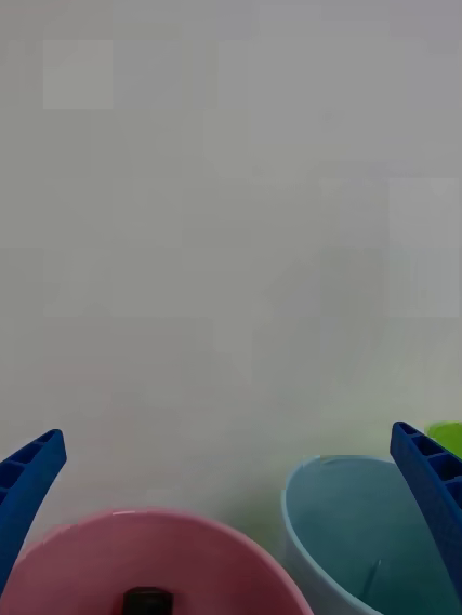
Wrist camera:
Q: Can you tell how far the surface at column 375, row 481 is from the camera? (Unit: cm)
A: It's 35.3 cm away.
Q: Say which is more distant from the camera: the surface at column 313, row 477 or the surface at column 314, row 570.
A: The surface at column 313, row 477 is the more distant one.
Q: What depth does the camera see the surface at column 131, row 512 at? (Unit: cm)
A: The depth is 25.2 cm.
